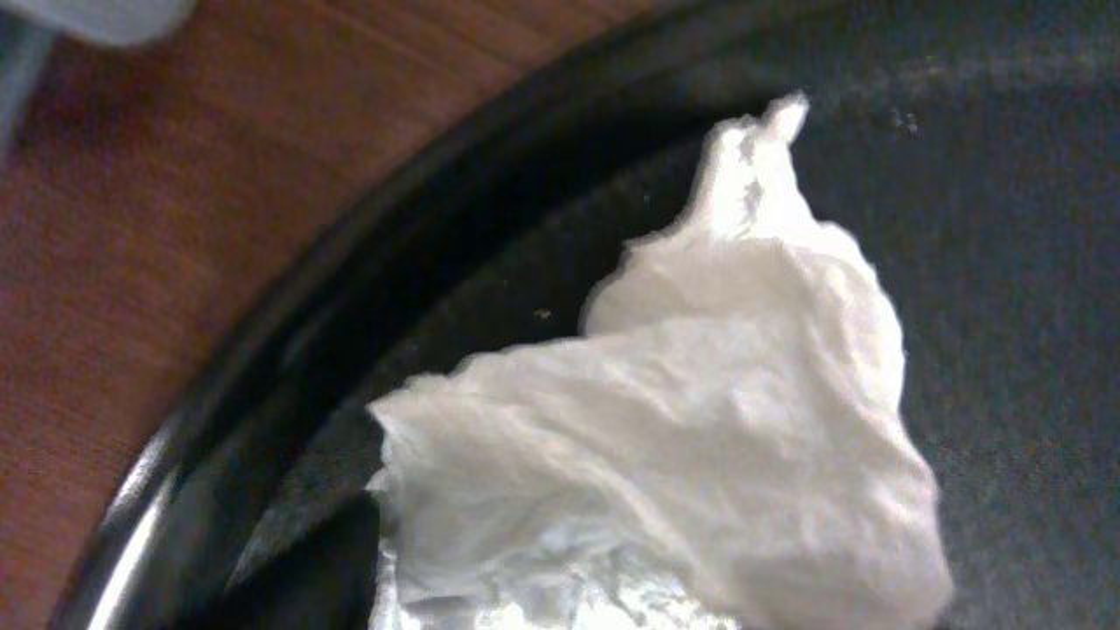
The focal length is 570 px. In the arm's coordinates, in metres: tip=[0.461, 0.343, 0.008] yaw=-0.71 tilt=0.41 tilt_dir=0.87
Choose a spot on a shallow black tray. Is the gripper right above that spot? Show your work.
Shallow black tray: pixel (958, 146)
Where the gripper would land: (553, 521)
Gap right in the picture ≈ 0.069 m
Gap up in the picture ≈ 0.064 m
Picture right, in the arm's axes = (cos(yaw), sin(yaw)) = (cos(-0.71), sin(-0.71)) = (0.758, -0.652)
Picture up, in the arm's axes = (-sin(yaw), cos(yaw)) = (0.652, 0.758)
Move = gap right * picture right + gap up * picture up = 0.069 * (0.758, -0.652) + 0.064 * (0.652, 0.758) = (0.094, 0.004) m
Target = tip + move = (0.461, 0.343) + (0.094, 0.004) = (0.555, 0.347) m
Distance to move = sqrt(0.094^2 + 0.004^2) = 0.094 m
Lined up (within 0.02 m)? 0.094 >= 0.02, so no
